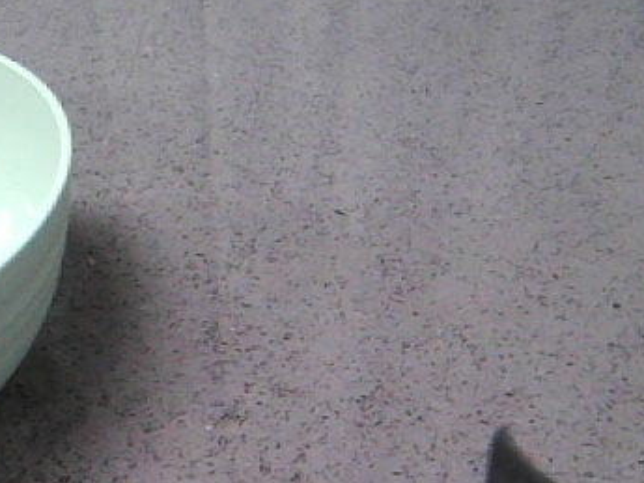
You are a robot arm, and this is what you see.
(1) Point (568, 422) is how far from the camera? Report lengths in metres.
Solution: 0.335 m, roughly.
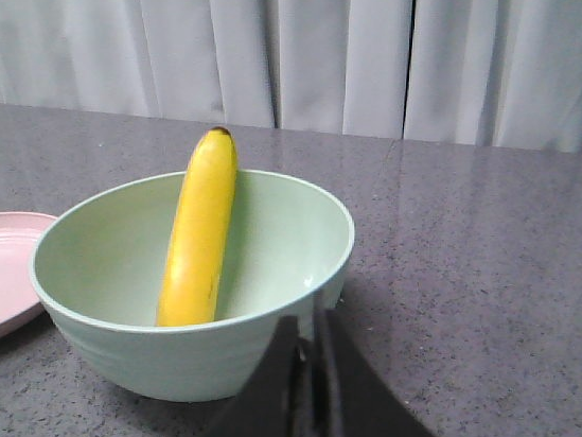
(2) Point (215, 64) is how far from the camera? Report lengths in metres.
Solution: 0.797 m, roughly.
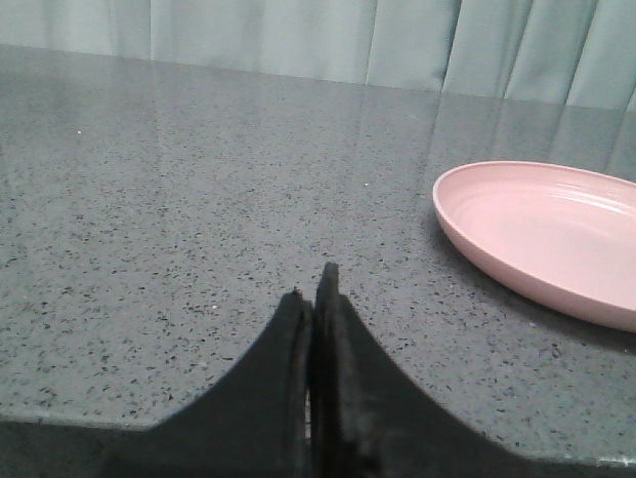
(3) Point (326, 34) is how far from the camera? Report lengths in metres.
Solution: 0.708 m, roughly.
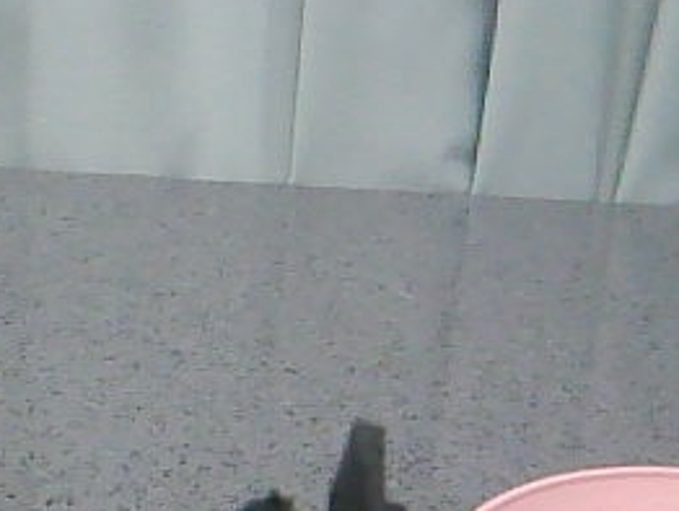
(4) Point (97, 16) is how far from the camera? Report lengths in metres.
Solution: 0.740 m, roughly.
